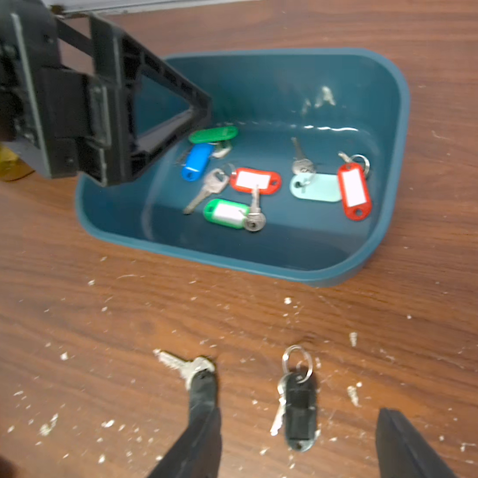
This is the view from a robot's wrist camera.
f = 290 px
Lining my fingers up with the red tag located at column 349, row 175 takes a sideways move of 55 millimetres to the right.
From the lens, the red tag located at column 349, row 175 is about 250 millimetres away.
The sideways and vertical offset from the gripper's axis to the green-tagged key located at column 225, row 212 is 56 millimetres to the left and 3 millimetres up.
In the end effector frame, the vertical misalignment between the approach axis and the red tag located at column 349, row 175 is 37 millimetres up.
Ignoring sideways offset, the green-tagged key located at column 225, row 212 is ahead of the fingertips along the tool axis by 200 millimetres.
